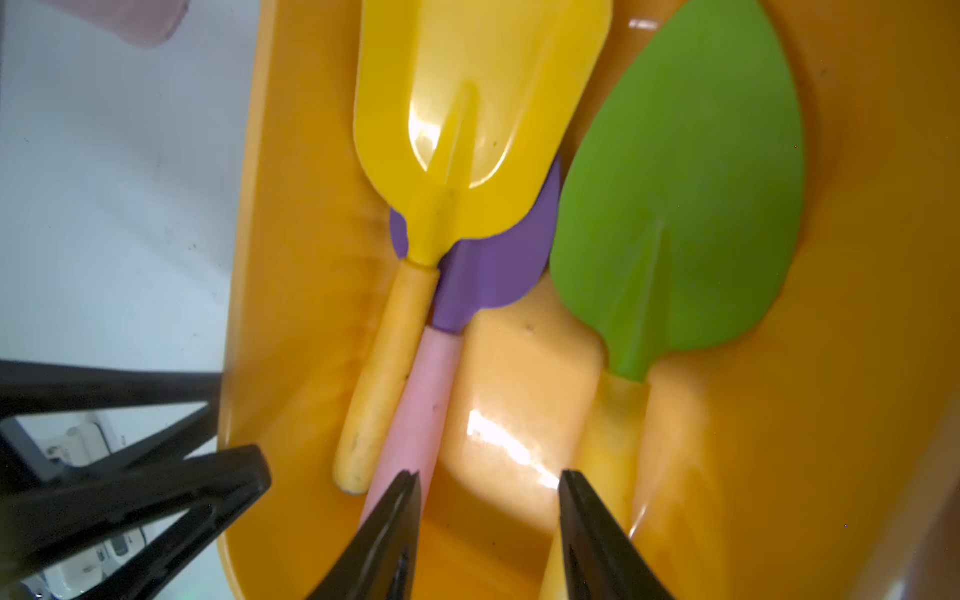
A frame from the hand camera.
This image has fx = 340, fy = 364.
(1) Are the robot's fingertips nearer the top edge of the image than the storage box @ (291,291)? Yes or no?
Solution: No.
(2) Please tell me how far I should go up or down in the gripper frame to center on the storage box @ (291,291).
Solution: Up: 36 mm.
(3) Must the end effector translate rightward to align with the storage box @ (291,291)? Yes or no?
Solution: No.
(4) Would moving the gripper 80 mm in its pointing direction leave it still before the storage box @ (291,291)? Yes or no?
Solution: No.
